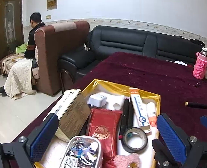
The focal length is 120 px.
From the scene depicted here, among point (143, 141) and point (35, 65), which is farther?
point (35, 65)

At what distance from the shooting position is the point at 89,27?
179.9cm

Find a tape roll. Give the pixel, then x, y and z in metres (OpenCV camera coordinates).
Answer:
(134, 140), at (0.072, 0.132, 0.242)

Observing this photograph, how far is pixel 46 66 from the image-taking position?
1237mm

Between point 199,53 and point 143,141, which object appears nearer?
point 143,141

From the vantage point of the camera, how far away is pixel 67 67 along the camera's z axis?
1334mm

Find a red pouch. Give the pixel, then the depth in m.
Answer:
(104, 127), 0.249 m

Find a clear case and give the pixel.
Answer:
(80, 162)

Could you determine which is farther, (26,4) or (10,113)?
(26,4)

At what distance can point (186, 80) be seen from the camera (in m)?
0.491

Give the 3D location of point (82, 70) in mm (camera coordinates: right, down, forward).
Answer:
(-241, -155, 1326)

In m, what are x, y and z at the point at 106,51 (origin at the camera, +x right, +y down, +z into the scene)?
(0.043, -0.441, 1.549)

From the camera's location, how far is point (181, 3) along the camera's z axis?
1102mm

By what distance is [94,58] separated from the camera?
1592 mm

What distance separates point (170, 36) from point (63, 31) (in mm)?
1429

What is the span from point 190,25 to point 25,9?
3574 millimetres

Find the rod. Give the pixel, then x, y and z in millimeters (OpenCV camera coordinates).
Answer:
(198, 105), at (353, 85, 319)

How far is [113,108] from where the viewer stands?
33.4 cm

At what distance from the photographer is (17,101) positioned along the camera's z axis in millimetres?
1337

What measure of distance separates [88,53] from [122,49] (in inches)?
18.46

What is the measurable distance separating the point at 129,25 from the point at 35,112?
1792 millimetres
